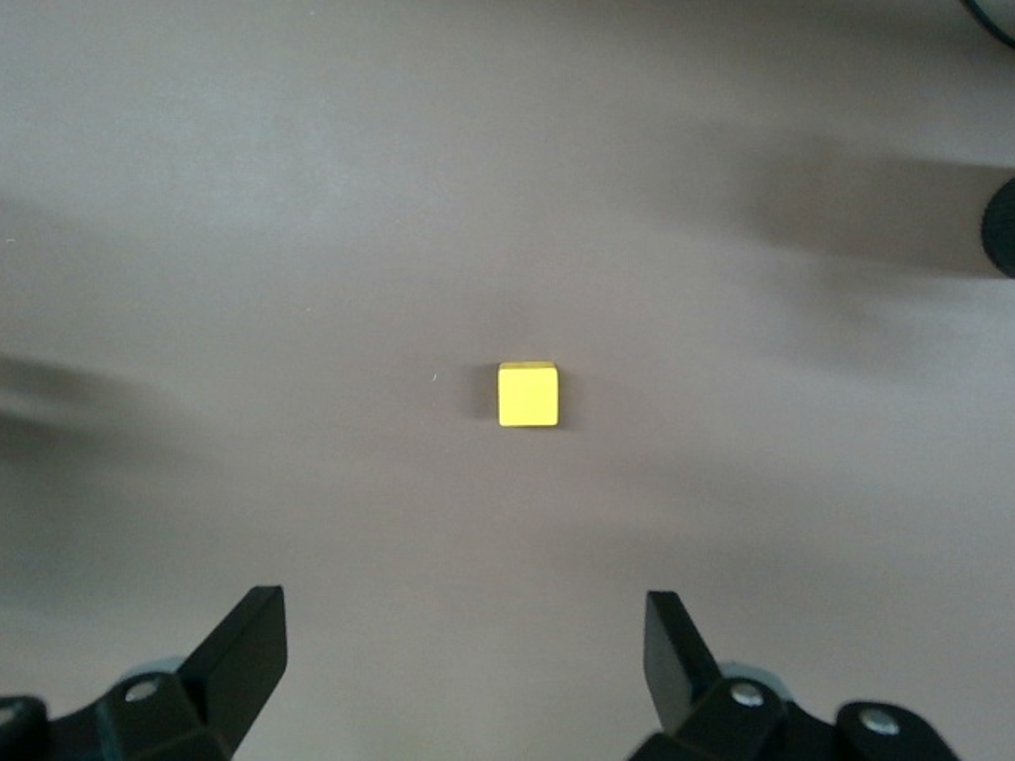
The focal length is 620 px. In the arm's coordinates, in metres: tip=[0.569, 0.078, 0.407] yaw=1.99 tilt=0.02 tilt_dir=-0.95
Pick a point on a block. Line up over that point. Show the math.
Block: at (527, 395)
Spot straight below the gripper: (503, 402)
Gap right in the picture ≈ 0.020 m
Gap up in the picture ≈ 0.005 m
Picture right, in the arm's axes = (cos(yaw), sin(yaw)) = (cos(1.99), sin(1.99)) = (-0.407, 0.913)
Picture up, in the arm's axes = (-sin(yaw), cos(yaw)) = (-0.913, -0.407)
Move = gap right · picture right + gap up · picture up = 0.020 · (-0.407, 0.913) + 0.005 · (-0.913, -0.407) = (-0.013, 0.016) m
Target = tip + move = (0.569, 0.078) + (-0.013, 0.016) = (0.556, 0.094) m
Distance to move = √((-0.013)² + 0.016²) = 0.021 m
Lined up to begin with (within 0.02 m)? 0.021 ≥ 0.02, so no
